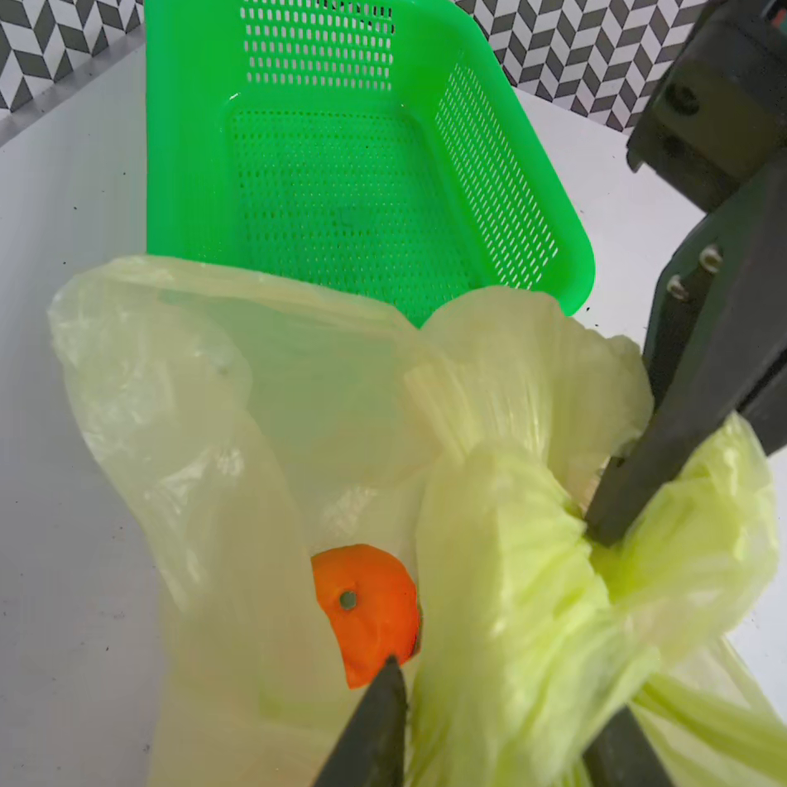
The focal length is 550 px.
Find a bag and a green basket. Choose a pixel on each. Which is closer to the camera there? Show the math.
Bag: pixel (574, 640), depth ≈ 7.7 cm
Green basket: pixel (347, 164), depth ≈ 49.0 cm
Comparison: 7.7 < 49.0
Answer: bag
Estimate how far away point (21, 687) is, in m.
0.260
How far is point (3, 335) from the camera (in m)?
0.348
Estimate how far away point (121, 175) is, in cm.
43.7
